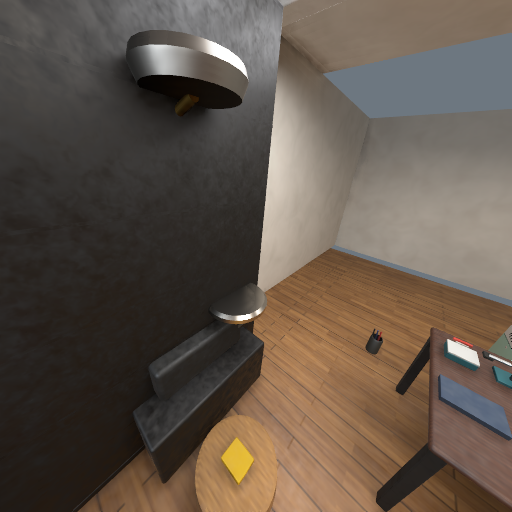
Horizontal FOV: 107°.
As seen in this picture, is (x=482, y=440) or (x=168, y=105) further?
(x=482, y=440)

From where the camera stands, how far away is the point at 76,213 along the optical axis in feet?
1.997

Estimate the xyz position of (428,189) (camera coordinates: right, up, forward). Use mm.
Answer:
(3175, 1224, 3471)

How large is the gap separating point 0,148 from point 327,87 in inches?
116.81

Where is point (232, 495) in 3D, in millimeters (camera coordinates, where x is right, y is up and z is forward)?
(-115, -1173, 924)

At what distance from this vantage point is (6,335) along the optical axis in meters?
0.584

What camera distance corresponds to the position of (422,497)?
1154 millimetres

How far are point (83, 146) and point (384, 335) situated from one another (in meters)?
2.996

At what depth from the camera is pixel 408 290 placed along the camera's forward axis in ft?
10.604

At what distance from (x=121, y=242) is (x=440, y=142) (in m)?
4.806

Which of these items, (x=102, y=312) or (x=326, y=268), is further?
(x=326, y=268)

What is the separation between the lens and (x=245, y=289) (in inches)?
56.50

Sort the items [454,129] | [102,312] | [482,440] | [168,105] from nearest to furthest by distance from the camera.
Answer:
[168,105] < [102,312] < [482,440] < [454,129]

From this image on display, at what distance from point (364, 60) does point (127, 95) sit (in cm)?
233.6

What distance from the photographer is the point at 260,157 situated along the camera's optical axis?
3.732 feet

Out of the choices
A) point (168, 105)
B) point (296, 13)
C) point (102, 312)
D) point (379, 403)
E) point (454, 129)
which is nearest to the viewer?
point (168, 105)

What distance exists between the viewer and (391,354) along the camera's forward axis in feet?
6.744

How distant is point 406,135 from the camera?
3.457 meters

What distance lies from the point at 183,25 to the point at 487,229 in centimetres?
482.3

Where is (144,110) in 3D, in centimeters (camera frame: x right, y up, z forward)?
(-38.4, 50.1, 64.9)

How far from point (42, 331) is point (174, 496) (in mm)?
1240

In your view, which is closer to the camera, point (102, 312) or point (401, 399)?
point (102, 312)

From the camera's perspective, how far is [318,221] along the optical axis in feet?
11.614
